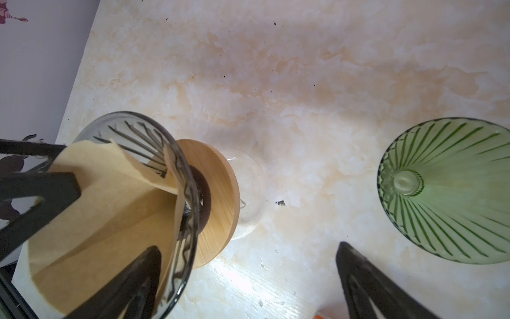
How far is the wooden collar from the closed-fingertip point along each camera axis (x right, y down, z forward)? Report x, y, z in cm, measured from the fingertips.
(-2.0, -2.0, 4.5)
What are the camera-frame x, y, z coordinates of the green dripper, in cm? The axes are x right, y down, z forward.
(20.7, 4.1, 18.4)
